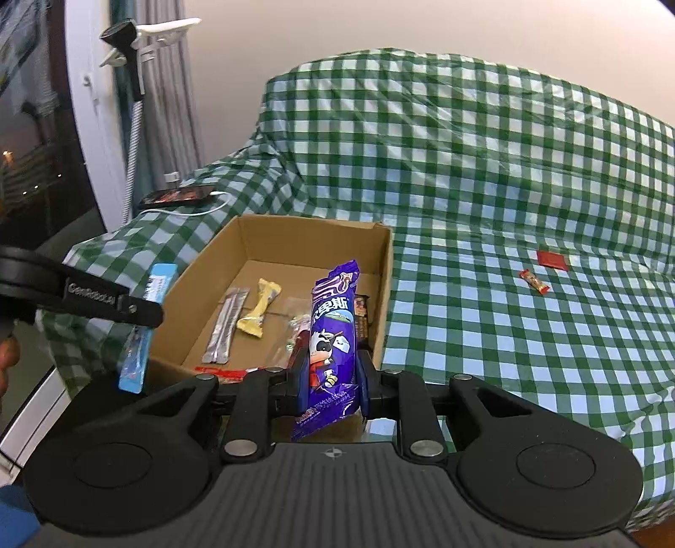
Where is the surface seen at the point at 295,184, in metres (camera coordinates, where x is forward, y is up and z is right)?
(0.778, 0.252, -0.100)

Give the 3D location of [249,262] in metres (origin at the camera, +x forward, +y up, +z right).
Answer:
(0.602, 0.039, -0.166)

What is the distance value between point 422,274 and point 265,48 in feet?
2.791

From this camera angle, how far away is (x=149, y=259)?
416mm

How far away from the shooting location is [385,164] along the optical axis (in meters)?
0.721

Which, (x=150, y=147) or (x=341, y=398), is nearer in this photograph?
(x=341, y=398)

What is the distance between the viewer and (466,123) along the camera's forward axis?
623 mm

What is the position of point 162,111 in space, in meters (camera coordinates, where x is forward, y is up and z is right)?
(0.755, 0.524, -0.526)

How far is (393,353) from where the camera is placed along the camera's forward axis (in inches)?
18.09

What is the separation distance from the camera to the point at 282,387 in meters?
0.095

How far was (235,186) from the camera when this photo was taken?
2.051 feet

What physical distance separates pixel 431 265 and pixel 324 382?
1.811ft

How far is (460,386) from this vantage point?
8.3 centimetres

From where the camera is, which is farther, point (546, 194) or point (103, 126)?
point (103, 126)

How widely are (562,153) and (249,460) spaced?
0.845 metres

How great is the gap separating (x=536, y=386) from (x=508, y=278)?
266 mm

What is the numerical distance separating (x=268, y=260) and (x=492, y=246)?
50.5 centimetres

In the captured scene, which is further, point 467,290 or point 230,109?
point 230,109

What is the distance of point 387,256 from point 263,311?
201 mm

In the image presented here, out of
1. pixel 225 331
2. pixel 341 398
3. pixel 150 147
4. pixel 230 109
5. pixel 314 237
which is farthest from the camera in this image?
pixel 230 109

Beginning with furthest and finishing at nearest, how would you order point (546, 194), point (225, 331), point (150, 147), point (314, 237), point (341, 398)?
point (150, 147)
point (546, 194)
point (314, 237)
point (225, 331)
point (341, 398)

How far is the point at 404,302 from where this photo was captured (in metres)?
0.550

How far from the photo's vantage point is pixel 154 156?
816 mm
